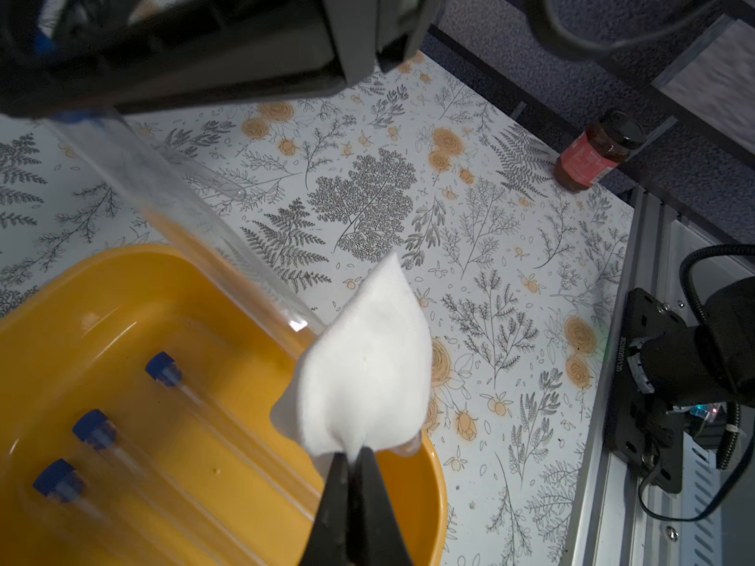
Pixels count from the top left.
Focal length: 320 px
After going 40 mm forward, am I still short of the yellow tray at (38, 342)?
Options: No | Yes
Yes
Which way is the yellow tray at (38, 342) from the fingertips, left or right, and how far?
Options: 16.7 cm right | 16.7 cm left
16.7 cm left
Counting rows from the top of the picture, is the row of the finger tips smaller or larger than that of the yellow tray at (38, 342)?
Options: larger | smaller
larger
